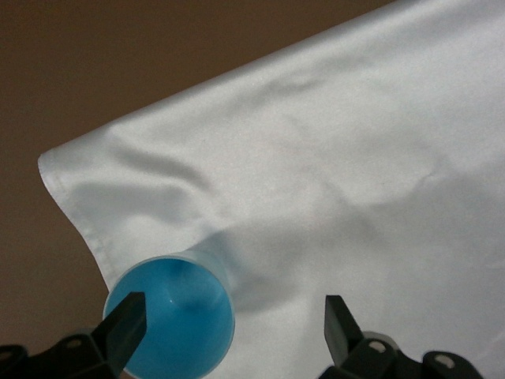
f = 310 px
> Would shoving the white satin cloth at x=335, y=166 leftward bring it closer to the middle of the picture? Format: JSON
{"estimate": "yes"}
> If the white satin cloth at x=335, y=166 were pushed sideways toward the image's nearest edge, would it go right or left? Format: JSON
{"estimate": "right"}
